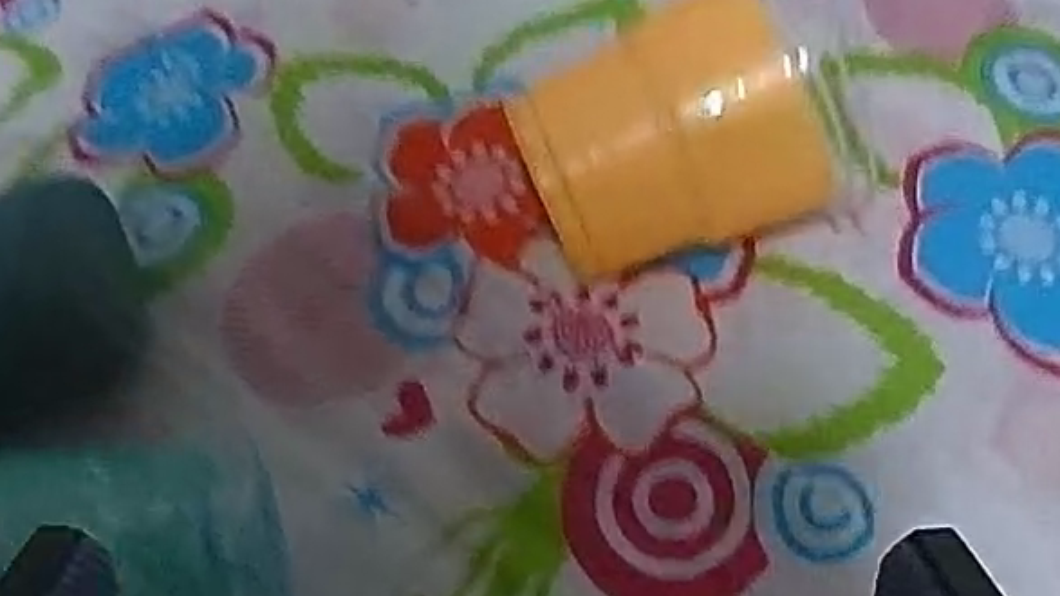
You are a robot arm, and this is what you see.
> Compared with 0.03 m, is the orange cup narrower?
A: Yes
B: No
B
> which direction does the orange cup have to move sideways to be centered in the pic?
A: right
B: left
B
